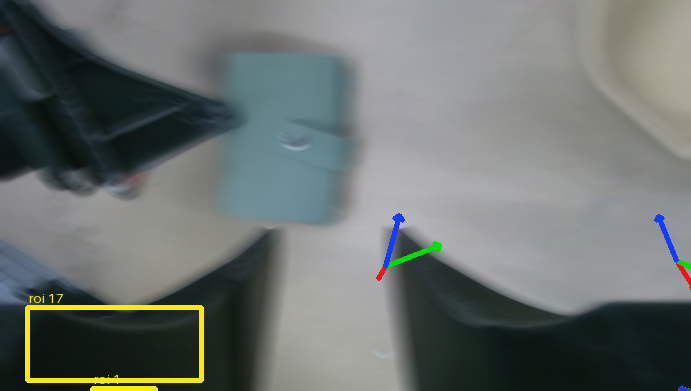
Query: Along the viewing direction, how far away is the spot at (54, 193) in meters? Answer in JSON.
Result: {"result_m": 0.442}
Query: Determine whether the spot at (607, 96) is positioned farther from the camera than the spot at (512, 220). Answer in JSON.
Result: {"result": false}
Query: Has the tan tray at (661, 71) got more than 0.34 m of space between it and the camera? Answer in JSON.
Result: {"result": false}
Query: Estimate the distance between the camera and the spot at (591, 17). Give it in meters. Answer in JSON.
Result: {"result_m": 0.184}
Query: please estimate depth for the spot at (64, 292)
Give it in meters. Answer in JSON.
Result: {"result_m": 0.460}
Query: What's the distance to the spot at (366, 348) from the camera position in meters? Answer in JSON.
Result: {"result_m": 0.281}
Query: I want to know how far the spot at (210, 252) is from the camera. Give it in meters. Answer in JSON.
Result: {"result_m": 0.337}
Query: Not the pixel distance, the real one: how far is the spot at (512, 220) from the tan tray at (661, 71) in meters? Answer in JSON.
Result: {"result_m": 0.095}
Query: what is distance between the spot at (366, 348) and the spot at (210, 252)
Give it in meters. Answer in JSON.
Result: {"result_m": 0.155}
